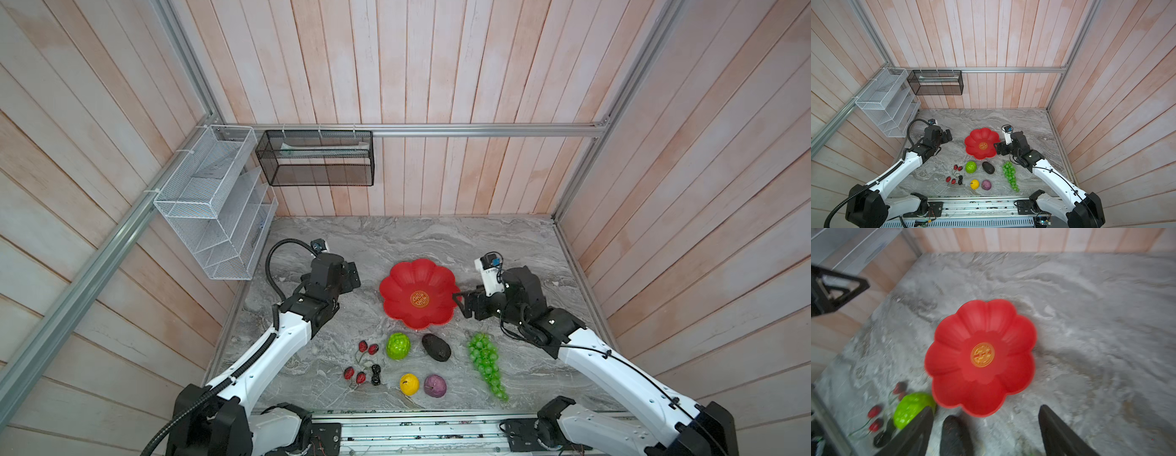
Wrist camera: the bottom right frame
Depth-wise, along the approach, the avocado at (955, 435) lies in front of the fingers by 7.2 centimeters.
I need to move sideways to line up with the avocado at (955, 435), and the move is 5.2 centimeters left.
